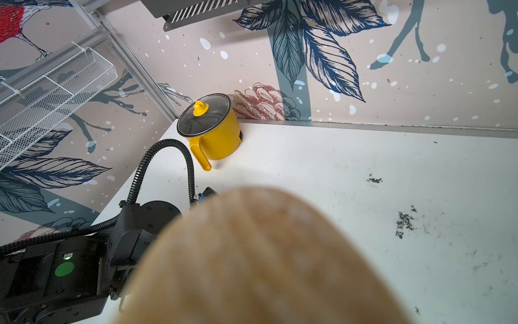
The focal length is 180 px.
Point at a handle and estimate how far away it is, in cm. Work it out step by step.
Pixel: (198, 154)
Endpoints: (193, 137), (205, 170)
Size in the image = √((205 - 193)² + (170 - 137)²) = 35 px
Real size ≈ 9.5 cm
Distance from the camera = focal length × real size / size in the image = 180 × 9.5 / 35 = 48.9 cm
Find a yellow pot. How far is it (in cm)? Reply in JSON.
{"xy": [209, 126], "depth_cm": 48.6}
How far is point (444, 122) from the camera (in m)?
0.428
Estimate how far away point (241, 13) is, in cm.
43.4
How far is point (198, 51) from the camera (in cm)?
55.9
